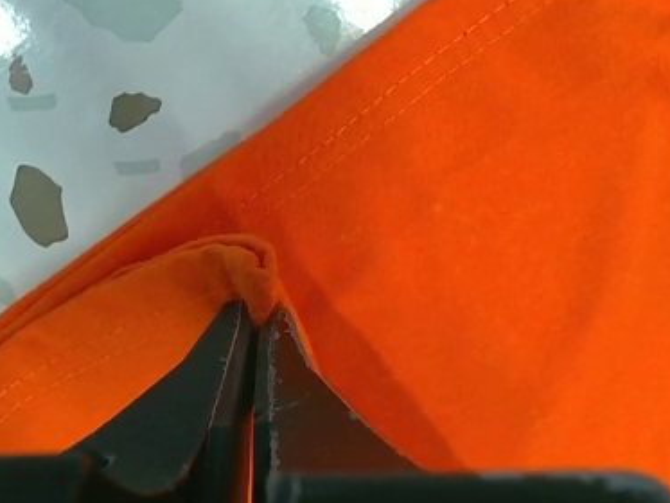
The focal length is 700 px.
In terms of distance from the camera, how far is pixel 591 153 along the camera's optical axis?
0.599 feet

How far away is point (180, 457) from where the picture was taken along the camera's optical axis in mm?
73

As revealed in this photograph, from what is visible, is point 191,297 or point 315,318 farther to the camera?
point 315,318

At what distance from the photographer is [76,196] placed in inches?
6.46

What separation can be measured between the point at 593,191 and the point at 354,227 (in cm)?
6.5

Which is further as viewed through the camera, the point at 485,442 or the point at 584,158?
the point at 485,442

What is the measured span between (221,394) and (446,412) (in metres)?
0.13

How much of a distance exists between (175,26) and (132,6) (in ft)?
0.03

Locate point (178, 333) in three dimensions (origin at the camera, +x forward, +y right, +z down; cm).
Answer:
(17.0, -3.8, 2.0)

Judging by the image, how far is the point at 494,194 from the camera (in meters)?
0.18

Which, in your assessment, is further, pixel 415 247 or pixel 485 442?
pixel 485 442

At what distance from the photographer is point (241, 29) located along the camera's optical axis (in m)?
0.15

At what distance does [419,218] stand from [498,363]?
0.06 meters

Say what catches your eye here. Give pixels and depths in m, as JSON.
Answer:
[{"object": "hem", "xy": [70, 342], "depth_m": 0.171}]

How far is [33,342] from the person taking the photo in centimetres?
17.0

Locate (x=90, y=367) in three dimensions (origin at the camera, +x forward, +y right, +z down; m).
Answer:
(0.173, -0.061, 0.029)

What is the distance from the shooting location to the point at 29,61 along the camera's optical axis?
5.83 inches

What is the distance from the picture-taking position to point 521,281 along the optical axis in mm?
196
